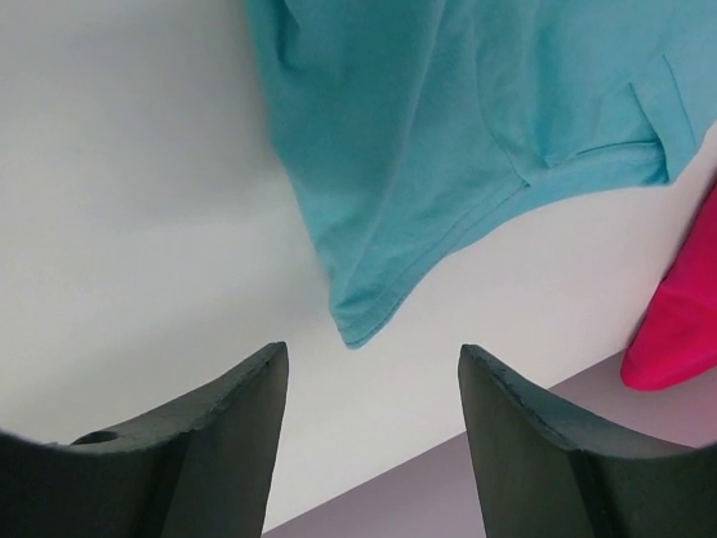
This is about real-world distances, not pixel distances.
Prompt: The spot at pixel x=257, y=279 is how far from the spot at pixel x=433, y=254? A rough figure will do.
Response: 8 centimeters

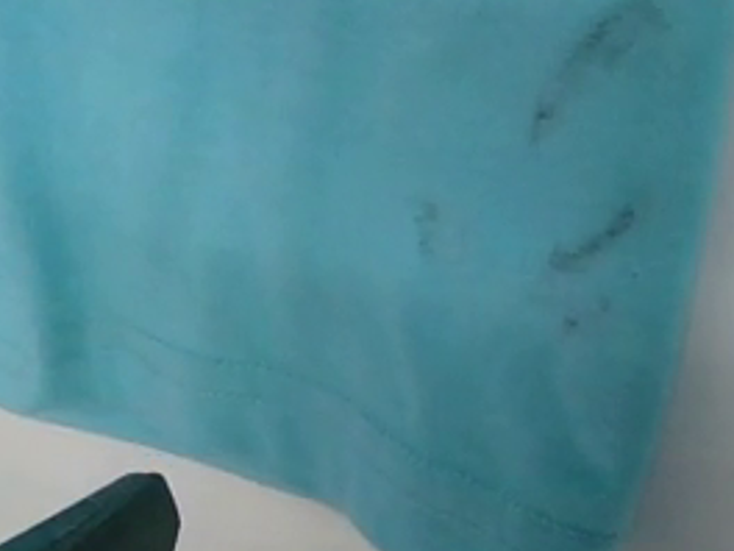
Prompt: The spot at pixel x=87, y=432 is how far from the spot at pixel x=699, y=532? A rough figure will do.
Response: 14 centimeters

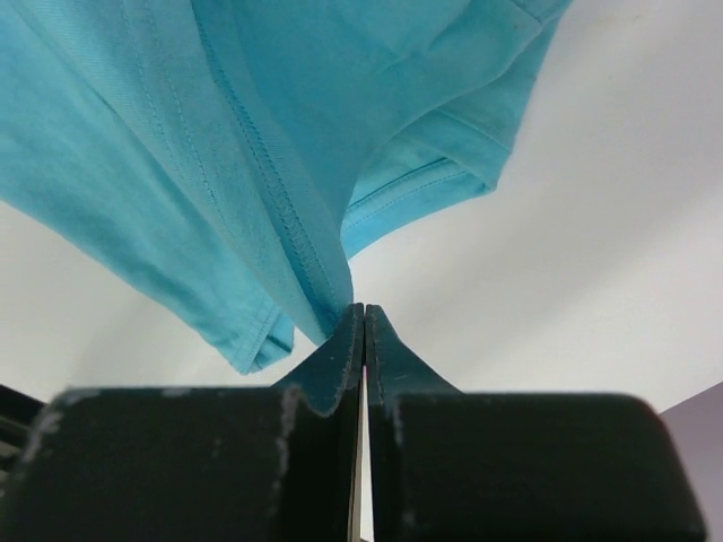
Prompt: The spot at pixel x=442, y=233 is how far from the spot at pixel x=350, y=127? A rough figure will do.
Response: 8 centimeters

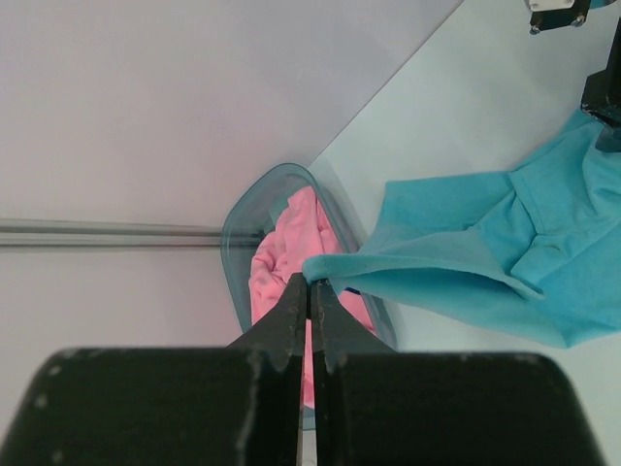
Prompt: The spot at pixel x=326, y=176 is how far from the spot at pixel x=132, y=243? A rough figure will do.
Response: 31 centimeters

